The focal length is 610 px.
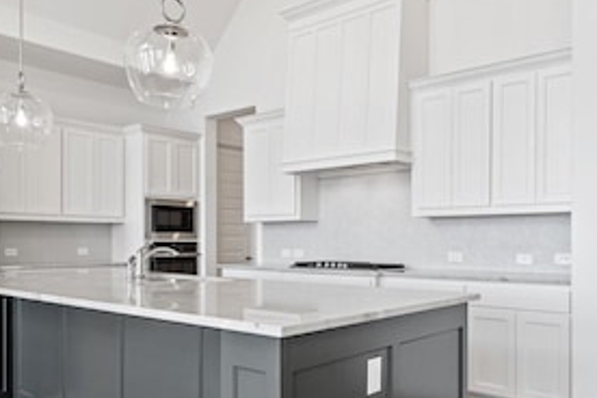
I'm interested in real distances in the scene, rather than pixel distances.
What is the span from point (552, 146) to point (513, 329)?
50.1 inches

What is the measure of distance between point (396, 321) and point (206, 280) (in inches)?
63.5

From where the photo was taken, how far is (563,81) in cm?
421

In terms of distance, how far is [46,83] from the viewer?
666cm

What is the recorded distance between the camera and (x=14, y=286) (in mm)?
3164

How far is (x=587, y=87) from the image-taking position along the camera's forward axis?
3.69 m

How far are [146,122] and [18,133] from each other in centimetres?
367

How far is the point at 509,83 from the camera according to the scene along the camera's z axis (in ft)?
14.6

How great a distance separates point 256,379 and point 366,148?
3480 millimetres

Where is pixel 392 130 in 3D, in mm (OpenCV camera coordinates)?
(738, -517, 4926)

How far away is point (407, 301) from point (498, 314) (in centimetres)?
207

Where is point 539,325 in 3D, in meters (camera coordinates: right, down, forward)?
(1.54, 0.82, 3.89)

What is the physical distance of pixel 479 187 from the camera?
458cm

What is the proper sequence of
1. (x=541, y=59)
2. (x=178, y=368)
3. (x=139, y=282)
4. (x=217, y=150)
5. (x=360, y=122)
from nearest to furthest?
1. (x=178, y=368)
2. (x=139, y=282)
3. (x=541, y=59)
4. (x=360, y=122)
5. (x=217, y=150)

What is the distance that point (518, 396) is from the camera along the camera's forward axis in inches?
156

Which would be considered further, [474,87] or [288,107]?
[288,107]

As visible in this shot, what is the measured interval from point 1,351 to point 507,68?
4023 mm

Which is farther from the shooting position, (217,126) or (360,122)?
(217,126)

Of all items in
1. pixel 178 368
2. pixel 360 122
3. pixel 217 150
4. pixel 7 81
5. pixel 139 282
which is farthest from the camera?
pixel 217 150

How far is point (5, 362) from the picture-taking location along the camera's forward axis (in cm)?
404

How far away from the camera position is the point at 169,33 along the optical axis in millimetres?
3105

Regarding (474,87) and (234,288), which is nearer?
(234,288)

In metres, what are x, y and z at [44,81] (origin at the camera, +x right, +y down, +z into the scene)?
(-2.74, -1.24, 6.65)
